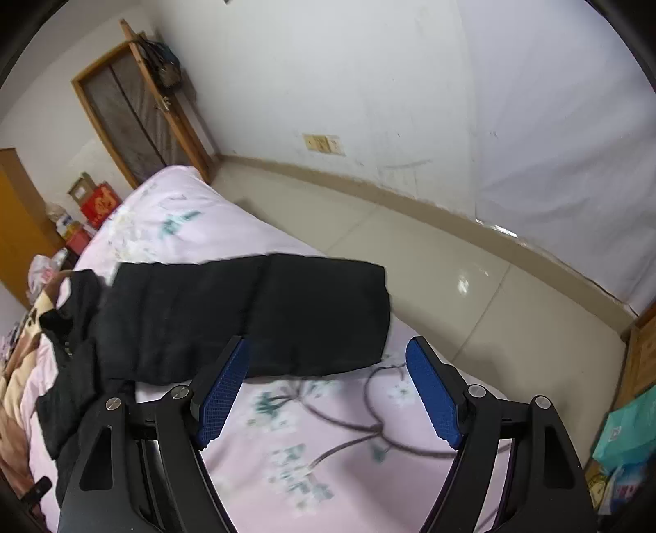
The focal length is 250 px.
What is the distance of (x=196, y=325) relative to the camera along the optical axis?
8.04 inches

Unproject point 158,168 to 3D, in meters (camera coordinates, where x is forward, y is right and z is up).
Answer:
(2.286, -1.977, 1.251)

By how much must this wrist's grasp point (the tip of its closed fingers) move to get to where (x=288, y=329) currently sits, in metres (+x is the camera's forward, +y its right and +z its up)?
(0.055, -0.030, -0.003)

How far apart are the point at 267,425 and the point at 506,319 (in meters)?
0.694

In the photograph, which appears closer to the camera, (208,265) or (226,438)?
(226,438)

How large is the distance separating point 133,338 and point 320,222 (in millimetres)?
965

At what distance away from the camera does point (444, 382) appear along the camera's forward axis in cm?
7.5

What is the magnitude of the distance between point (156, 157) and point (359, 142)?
8.646 ft

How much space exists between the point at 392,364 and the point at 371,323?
0.034 meters

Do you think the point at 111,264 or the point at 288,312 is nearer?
the point at 288,312

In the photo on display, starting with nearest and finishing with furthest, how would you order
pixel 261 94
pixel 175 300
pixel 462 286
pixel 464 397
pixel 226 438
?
pixel 464 397, pixel 226 438, pixel 175 300, pixel 462 286, pixel 261 94

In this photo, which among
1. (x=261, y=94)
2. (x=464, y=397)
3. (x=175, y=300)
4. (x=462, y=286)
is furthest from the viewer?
(x=261, y=94)

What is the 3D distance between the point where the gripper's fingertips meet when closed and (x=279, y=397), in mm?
67

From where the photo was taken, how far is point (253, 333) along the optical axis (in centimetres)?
18.7

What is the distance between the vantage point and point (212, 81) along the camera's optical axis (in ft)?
4.169

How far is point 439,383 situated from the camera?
0.076m

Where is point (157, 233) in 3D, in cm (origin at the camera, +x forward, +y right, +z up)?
(39.5, -31.9, 7.9)

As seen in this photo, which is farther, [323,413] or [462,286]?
[462,286]

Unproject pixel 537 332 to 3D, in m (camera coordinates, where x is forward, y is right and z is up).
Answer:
(0.512, 0.587, -0.158)

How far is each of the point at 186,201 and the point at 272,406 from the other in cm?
47.6

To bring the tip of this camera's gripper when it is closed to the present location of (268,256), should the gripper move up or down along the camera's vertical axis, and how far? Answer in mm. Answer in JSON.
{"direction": "up", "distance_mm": 55}

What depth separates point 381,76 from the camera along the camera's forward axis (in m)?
0.570

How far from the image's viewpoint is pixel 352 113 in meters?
0.776

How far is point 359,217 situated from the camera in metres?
1.030

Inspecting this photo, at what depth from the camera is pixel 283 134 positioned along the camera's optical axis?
1221mm

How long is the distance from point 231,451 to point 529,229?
817mm

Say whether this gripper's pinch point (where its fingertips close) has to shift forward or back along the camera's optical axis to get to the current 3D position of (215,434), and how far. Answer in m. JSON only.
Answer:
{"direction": "back", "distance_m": 0.064}
